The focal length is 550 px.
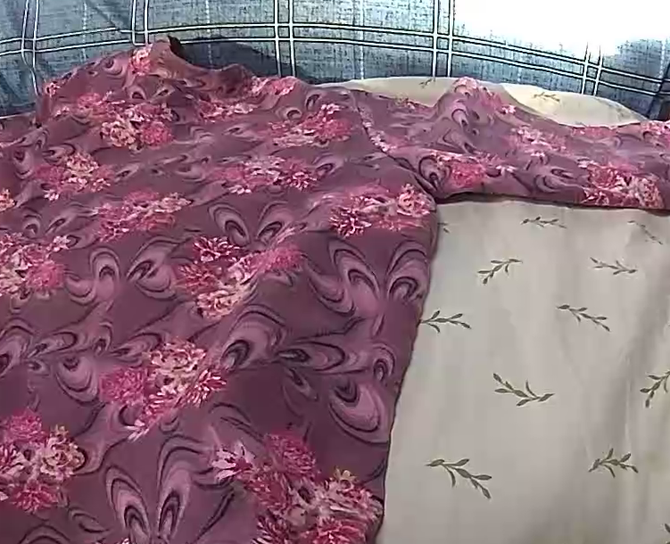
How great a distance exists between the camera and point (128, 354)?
24.7 centimetres

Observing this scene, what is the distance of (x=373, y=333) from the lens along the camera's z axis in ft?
0.802

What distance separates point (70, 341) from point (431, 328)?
7.07 inches

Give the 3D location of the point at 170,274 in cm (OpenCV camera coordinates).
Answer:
(-8.6, -0.1, 28.2)

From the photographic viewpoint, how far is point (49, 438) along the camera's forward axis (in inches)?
8.61

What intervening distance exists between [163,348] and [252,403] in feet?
0.231

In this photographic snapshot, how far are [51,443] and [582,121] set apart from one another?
0.470 metres

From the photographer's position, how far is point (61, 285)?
28.6 centimetres

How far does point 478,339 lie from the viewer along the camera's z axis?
9.77 inches

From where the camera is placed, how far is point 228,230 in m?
0.308

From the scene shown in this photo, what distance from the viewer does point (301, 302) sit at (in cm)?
24.3

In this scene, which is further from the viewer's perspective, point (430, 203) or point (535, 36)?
point (535, 36)

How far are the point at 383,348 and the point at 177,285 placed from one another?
4.39 inches

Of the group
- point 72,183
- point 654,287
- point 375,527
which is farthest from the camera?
point 72,183

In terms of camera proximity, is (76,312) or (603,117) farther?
(603,117)

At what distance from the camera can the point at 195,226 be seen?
309mm

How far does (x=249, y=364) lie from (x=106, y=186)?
222 mm

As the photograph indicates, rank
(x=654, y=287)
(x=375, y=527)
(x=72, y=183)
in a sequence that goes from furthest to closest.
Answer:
(x=72, y=183), (x=654, y=287), (x=375, y=527)

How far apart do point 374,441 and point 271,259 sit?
0.332 ft

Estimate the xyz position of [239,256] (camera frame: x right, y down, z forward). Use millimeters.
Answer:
(-52, -9, 296)

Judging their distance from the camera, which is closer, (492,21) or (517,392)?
(517,392)

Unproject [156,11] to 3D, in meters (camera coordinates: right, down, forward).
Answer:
(-0.188, -0.283, 0.514)

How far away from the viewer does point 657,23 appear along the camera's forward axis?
1.480 feet
